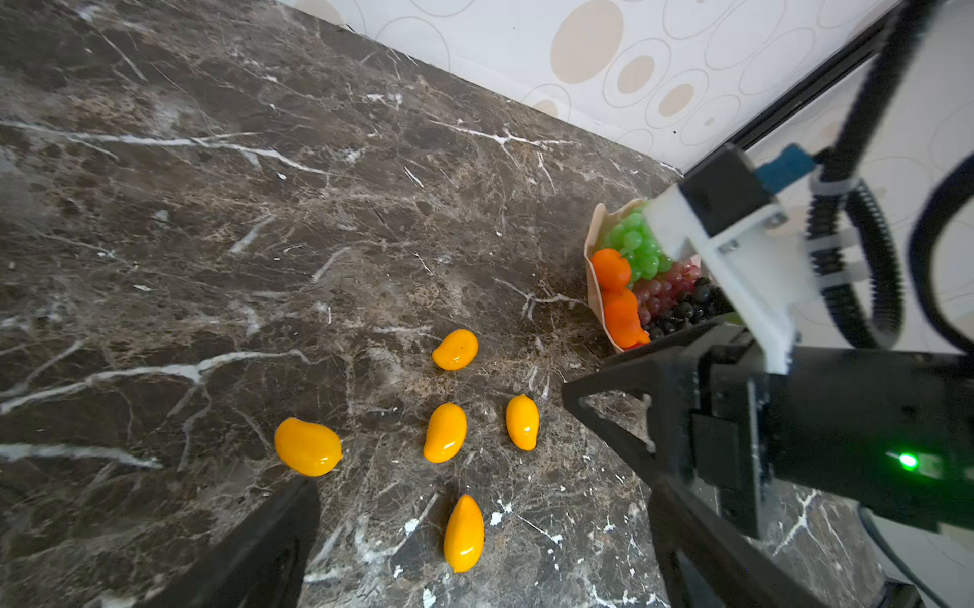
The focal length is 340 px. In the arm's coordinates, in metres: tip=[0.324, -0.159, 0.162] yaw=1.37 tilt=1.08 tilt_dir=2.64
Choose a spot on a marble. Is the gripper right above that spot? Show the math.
Marble: at (275, 203)
Going straight down, the gripper lands at: (359, 512)
Error right in the image: about -0.099 m
Error up in the image: about 0.195 m
Image right, in the arm's axes = (cos(yaw), sin(yaw)) = (cos(1.37), sin(1.37)) = (0.199, 0.980)
Image up, in the arm's axes = (-sin(yaw), cos(yaw)) = (-0.980, 0.199)
Move = error right * image right + error up * image up = -0.099 * (0.199, 0.980) + 0.195 * (-0.980, 0.199) = (-0.211, -0.058) m
Goal = tip + move = (0.324, -0.159) + (-0.211, -0.058) = (0.113, -0.217) m
Length of the move = sqrt((-0.211)^2 + (-0.058)^2) = 0.219 m
Lined up (within 0.02 m)? 0.219 >= 0.02, so no
